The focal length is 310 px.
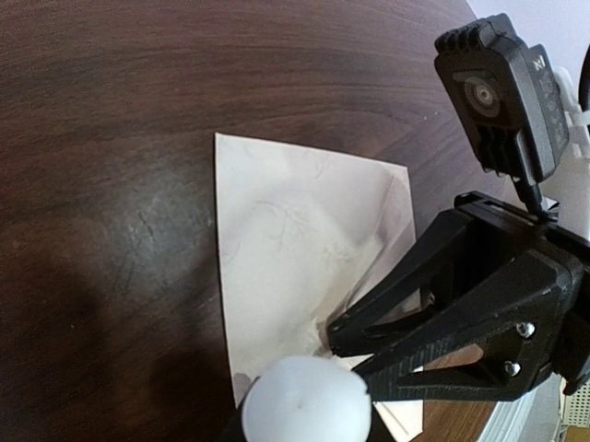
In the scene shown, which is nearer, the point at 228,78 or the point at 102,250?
the point at 102,250

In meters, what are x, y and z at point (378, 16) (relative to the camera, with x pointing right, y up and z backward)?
(0.059, 0.167, -0.198)

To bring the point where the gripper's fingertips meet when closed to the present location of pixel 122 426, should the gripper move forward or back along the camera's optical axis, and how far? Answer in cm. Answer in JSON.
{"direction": "back", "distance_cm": 2.1}

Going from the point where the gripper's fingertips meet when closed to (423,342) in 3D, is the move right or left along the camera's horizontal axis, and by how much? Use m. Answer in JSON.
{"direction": "right", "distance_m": 0.037}

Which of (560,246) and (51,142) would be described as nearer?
(51,142)

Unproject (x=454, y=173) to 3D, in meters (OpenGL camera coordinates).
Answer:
(0.117, 0.044, -0.218)

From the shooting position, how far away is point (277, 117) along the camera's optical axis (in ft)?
0.412

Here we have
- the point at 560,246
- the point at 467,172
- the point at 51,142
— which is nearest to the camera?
the point at 51,142

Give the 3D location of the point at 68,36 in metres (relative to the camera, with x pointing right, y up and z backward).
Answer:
(-0.085, 0.071, -0.075)

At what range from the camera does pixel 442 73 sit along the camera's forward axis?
3.86 inches

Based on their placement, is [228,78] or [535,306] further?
[228,78]

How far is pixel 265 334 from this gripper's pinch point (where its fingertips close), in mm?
25

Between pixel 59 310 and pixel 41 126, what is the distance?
0.057 m

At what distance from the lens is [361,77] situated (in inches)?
6.53

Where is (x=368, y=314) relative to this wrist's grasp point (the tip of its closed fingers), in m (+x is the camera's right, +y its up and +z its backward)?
(0.025, 0.019, -0.026)

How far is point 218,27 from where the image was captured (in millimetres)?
114

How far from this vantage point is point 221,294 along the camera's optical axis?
10.1 centimetres

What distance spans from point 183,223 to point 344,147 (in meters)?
0.086

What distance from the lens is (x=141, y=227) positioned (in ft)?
0.289

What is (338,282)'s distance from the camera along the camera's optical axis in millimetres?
131

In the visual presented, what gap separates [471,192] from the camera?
0.486ft

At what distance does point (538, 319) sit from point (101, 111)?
0.528 feet

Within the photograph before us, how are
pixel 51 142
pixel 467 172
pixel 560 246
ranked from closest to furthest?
pixel 51 142, pixel 560 246, pixel 467 172

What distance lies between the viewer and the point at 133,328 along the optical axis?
82 mm

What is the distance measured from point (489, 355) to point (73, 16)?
0.215 m

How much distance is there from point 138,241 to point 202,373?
0.047 meters

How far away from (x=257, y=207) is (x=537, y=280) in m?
0.101
